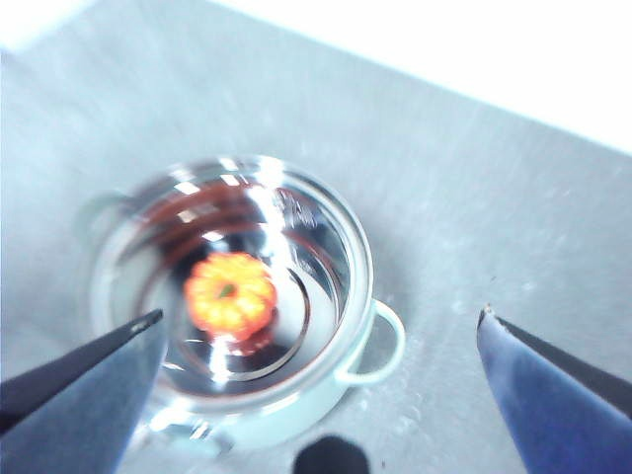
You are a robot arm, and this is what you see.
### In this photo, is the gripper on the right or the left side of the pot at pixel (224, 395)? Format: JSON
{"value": "right"}

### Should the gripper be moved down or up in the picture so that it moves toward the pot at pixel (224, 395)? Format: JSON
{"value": "down"}

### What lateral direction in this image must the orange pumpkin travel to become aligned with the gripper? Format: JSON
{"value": "right"}

